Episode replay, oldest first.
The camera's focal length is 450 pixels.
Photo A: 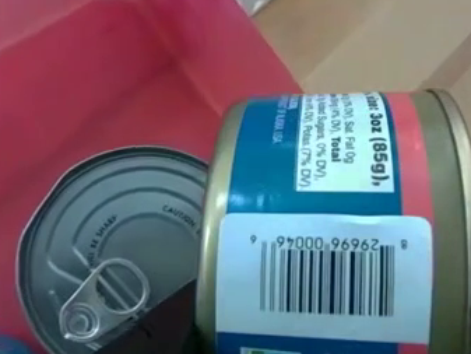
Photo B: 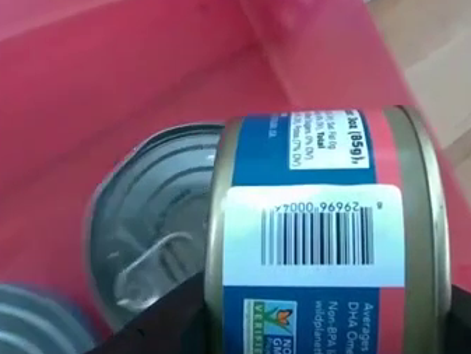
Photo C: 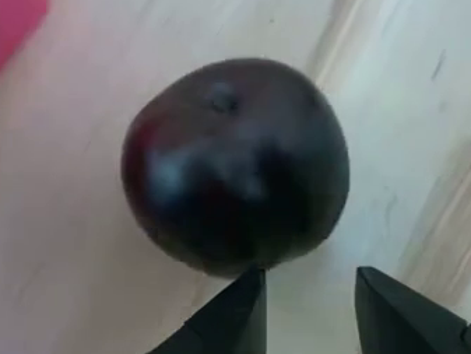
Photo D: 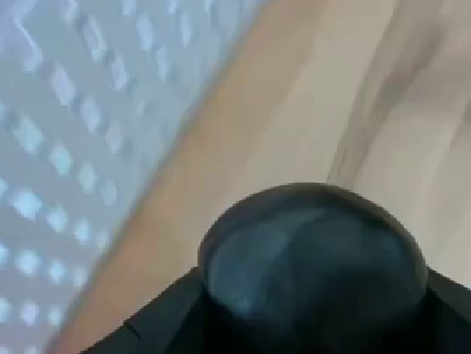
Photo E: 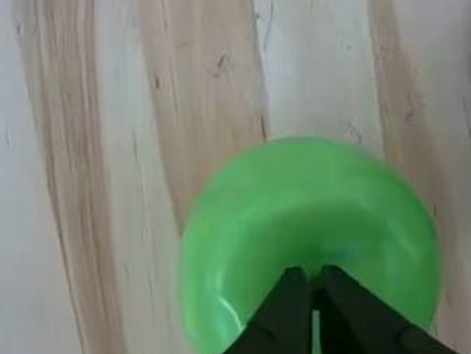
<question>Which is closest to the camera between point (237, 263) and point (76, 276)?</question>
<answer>point (237, 263)</answer>
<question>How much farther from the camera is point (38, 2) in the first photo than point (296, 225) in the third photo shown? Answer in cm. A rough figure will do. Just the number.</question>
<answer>10</answer>
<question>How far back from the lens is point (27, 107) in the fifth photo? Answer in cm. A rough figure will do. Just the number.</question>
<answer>17</answer>
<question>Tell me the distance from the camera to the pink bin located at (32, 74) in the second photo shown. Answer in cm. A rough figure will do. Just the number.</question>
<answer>19</answer>
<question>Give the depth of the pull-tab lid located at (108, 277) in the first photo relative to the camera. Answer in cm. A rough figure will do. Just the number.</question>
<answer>16</answer>
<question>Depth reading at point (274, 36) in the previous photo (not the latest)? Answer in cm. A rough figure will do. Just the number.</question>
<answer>26</answer>
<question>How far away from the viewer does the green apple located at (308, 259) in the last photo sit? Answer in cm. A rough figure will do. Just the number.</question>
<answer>11</answer>
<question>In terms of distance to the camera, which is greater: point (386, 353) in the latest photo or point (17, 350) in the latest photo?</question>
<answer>point (17, 350) in the latest photo</answer>
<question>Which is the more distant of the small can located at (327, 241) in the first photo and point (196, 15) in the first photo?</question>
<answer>point (196, 15) in the first photo</answer>
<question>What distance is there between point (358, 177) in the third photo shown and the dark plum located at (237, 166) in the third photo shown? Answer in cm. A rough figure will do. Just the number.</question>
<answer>7</answer>
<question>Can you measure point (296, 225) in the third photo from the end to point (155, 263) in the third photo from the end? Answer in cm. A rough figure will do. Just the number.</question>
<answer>6</answer>
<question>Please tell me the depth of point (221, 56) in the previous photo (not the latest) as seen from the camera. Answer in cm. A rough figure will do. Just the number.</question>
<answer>25</answer>
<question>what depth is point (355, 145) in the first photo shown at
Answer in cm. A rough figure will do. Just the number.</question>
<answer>8</answer>
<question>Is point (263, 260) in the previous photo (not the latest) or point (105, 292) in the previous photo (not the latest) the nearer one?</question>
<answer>point (263, 260) in the previous photo (not the latest)</answer>
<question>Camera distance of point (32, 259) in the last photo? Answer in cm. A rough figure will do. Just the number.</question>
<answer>18</answer>
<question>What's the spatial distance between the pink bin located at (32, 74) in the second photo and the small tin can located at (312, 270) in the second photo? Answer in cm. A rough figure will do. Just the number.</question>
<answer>16</answer>
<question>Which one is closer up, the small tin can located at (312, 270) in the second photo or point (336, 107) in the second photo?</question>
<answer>small tin can located at (312, 270) in the second photo</answer>
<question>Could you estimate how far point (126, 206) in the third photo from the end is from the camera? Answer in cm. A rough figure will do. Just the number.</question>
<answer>15</answer>
